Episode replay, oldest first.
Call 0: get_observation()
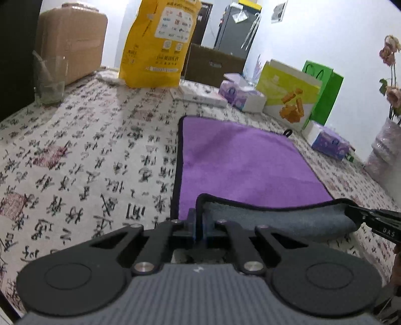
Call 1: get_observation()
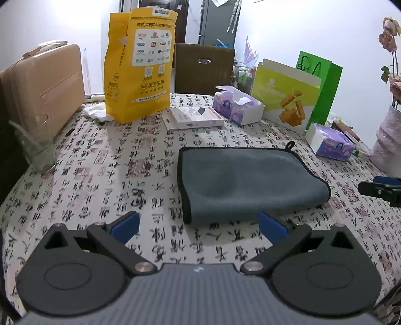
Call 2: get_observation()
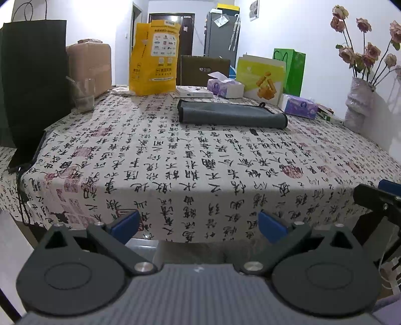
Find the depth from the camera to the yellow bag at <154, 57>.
0.591 meters.
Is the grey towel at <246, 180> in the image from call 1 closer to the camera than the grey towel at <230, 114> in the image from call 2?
Yes.
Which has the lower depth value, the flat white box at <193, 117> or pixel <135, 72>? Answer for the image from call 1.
Pixel <135, 72>.
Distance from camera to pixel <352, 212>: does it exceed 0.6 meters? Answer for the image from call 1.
No.
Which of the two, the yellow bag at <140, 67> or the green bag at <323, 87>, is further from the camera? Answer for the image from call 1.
The green bag.
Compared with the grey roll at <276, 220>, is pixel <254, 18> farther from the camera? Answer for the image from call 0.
Yes.
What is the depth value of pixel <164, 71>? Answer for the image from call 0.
0.488 meters.
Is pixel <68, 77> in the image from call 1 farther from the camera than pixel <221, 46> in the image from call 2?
No.
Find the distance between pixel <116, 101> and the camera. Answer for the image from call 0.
0.374 meters.
